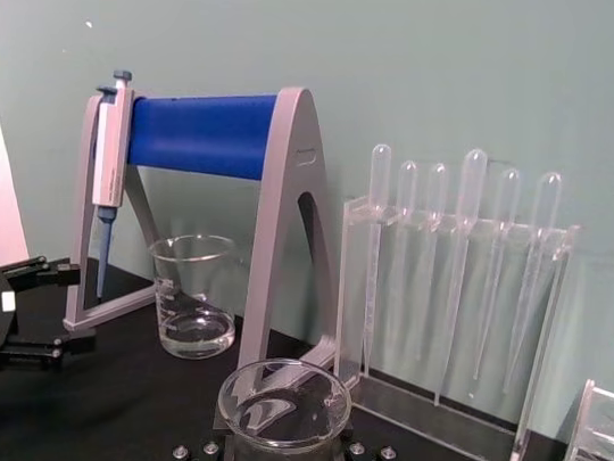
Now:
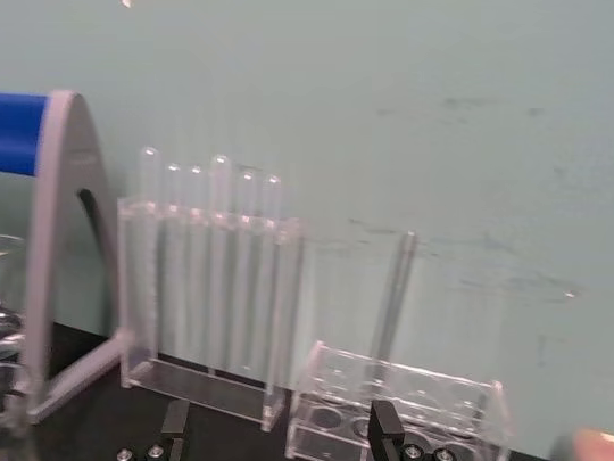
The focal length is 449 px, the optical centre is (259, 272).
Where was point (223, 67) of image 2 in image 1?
[474, 42]
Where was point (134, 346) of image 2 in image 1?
[342, 358]
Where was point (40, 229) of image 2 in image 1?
[265, 235]
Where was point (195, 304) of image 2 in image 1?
[414, 319]
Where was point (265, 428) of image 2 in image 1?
out of view
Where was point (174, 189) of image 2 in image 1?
[409, 191]
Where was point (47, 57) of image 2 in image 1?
[264, 56]
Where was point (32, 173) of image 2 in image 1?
[258, 177]
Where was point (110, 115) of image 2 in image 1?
[328, 111]
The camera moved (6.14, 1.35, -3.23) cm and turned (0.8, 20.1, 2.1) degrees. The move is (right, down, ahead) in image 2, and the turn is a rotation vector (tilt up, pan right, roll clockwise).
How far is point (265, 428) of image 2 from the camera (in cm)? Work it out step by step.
In image 1: out of view, so can't triangulate
Estimated depth: about 39.3 cm
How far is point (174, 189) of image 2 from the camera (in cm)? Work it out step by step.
In image 1: (409, 191)
Lens distortion: small
Corrected for the turn = (409, 191) rotated by (-0.8, -20.1, -2.1) degrees = (243, 199)
Shift in x = 243 - 174 = 69 px
Pixels from centre = 243 - 259 = -16 px
Depth = (focal length * move right - pixels from centre * move ahead) / shift = (449 * 6.14 - (-16) * (-3.23)) / 69 = (2756.86 - 51.68) / 69 = 2705.18 / 69 = 39.2 cm
